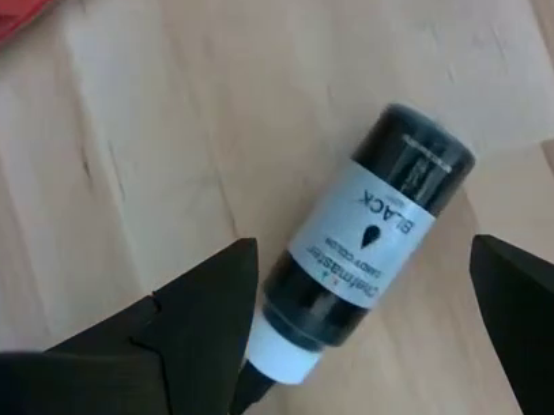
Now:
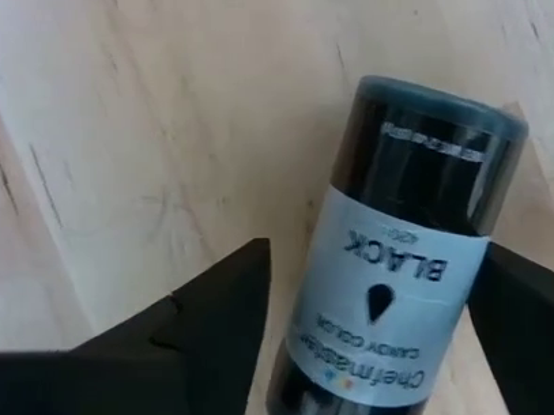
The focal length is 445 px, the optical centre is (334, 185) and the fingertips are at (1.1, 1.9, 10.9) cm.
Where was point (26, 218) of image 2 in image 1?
[99, 193]
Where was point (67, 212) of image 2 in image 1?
[130, 190]
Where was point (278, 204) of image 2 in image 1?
[282, 184]
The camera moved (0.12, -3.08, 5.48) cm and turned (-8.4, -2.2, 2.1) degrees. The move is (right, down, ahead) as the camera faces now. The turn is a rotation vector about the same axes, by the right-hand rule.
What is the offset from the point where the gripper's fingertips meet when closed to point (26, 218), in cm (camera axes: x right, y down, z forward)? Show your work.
Same point in image 1: (99, 193)
Lens distortion: small
Corrected for the turn = (99, 193) rotated by (8.4, 2.2, -2.1) degrees = (118, 136)
Parallax in x = 118 - 26 = 92 px
Pixels from centre = 118 - 334 = -216 px
Depth = (focal length × move right - pixels from centre × move ahead) / parallax = (445 × 0.12 - (-216) × 5.48) / 92 = (53.4 - (-1183.68)) / 92 = 1237.08 / 92 = 13.4 cm
Right of the camera = (x - centre x) × depth / focal length = (26 - 334) × 13.4 / 445 = -9.3 cm
Down from the camera = (y - centre y) × depth / focal length = (218 - 185) × 13.4 / 445 = 1.0 cm
From the fingertips = (right, down, depth) - fingertips = (-9.3, 1.0, 13.4) - (1.1, 1.9, 10.9) = (-10.4, -0.9, 2.5) cm
Would the fingertips close on that exact spot? no
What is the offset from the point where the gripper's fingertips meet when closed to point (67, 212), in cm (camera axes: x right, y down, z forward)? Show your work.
Same point in image 1: (130, 190)
Lens distortion: small
Corrected for the turn = (130, 190) rotated by (8.4, 2.2, -2.1) degrees = (148, 132)
Parallax in x = 148 - 67 = 81 px
Pixels from centre = 148 - 334 = -186 px
Depth = (focal length × move right - pixels from centre × move ahead) / parallax = (445 × 0.12 - (-186) × 5.48) / 81 = (53.4 - (-1019.28)) / 81 = 1072.68 / 81 = 13.2 cm
Right of the camera = (x - centre x) × depth / focal length = (67 - 334) × 13.2 / 445 = -7.9 cm
Down from the camera = (y - centre y) × depth / focal length = (212 - 185) × 13.2 / 445 = 0.8 cm
From the fingertips = (right, down, depth) - fingertips = (-7.9, 0.8, 13.2) - (1.1, 1.9, 10.9) = (-9.0, -1.1, 2.3) cm
Would the fingertips close on that exact spot? no
